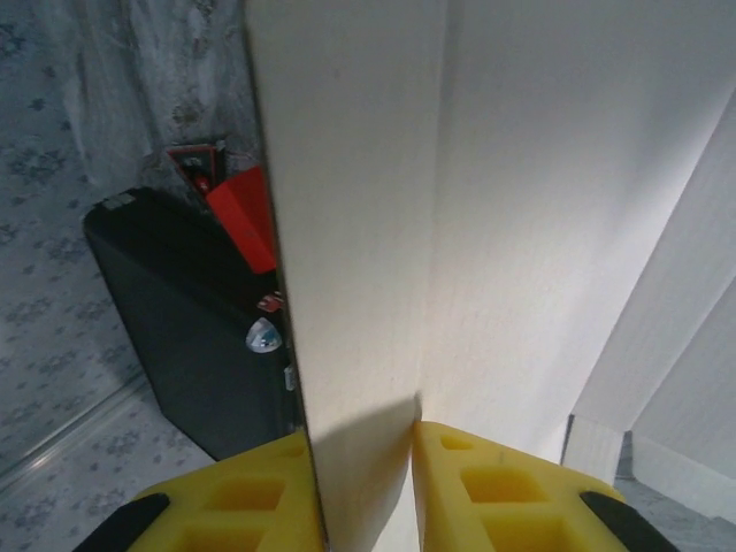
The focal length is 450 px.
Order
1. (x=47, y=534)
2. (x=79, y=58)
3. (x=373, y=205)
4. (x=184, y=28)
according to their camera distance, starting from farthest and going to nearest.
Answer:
(x=47, y=534) → (x=79, y=58) → (x=184, y=28) → (x=373, y=205)

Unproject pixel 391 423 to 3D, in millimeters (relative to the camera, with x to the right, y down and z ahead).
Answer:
(4, 27, 84)

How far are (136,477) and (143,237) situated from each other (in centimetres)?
51.5

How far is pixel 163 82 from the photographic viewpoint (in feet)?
0.974

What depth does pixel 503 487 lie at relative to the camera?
7.2 cm

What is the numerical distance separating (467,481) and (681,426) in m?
0.171

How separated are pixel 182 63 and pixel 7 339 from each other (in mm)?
440

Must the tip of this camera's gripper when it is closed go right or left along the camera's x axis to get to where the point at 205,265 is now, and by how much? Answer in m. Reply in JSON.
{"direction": "left", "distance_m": 0.113}

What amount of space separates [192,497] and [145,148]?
359 millimetres

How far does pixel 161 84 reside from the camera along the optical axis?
300 millimetres

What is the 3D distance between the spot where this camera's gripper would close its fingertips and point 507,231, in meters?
0.053

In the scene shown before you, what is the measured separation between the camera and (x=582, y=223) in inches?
4.65

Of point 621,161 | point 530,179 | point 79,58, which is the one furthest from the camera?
point 79,58

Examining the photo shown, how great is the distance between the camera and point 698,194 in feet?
0.480

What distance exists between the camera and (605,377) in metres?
0.197

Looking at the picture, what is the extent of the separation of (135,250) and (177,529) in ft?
0.985

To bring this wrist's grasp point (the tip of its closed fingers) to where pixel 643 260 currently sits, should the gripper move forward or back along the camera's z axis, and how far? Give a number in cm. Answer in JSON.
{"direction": "forward", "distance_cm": 7.0}

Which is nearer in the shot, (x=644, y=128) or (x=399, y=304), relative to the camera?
(x=399, y=304)

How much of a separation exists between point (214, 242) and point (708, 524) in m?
0.336

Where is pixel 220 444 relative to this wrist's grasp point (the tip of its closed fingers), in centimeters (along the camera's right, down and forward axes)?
(-15.0, 13.2, 35.2)

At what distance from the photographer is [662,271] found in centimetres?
16.4

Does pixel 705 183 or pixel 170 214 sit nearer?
pixel 705 183

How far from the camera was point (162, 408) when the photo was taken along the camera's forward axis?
0.511m

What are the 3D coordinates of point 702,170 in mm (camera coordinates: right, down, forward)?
(106, -34, 142)

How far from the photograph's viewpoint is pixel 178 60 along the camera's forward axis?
0.277 m

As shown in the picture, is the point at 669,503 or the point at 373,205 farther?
the point at 669,503

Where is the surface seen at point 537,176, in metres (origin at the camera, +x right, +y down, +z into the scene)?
(0.035, -0.021, 0.094)
